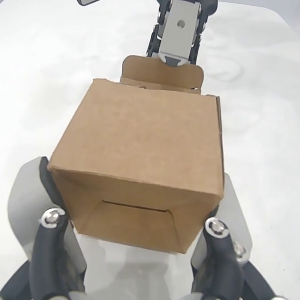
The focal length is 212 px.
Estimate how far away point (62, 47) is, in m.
0.313
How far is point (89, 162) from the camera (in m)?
0.095
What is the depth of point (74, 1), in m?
0.409
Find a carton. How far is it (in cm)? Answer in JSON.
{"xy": [140, 144], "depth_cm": 10.3}
